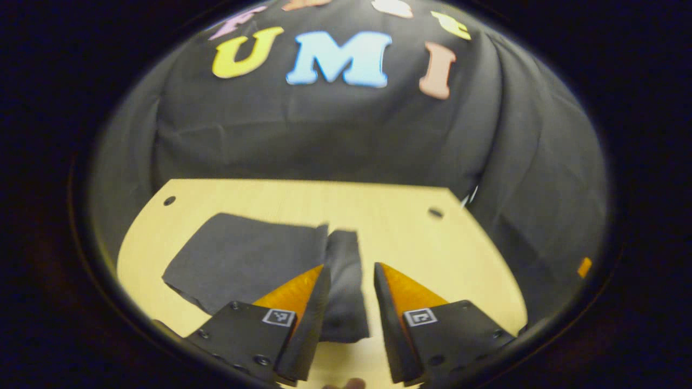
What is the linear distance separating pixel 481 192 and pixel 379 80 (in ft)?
2.539

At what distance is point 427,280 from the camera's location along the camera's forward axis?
0.305 m

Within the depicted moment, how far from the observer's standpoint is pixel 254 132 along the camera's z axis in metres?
0.629

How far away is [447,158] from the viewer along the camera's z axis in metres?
0.707

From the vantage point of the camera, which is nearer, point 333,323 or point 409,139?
point 333,323

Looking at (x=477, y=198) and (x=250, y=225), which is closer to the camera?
(x=250, y=225)

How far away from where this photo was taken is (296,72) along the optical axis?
494mm

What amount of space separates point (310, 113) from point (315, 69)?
8.56 inches

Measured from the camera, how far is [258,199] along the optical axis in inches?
19.32

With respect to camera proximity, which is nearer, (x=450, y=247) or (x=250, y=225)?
(x=250, y=225)

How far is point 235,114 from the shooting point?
572 mm

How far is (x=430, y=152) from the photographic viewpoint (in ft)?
2.280

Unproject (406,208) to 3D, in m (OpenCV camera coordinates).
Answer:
(0.200, 0.040, 0.540)

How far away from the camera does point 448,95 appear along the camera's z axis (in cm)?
53.2

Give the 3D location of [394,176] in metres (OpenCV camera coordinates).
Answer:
(0.228, -0.108, 0.772)

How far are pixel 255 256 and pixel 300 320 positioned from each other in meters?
0.211

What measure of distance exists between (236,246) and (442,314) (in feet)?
0.976

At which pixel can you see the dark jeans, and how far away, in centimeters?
(243, 259), 22.4 centimeters
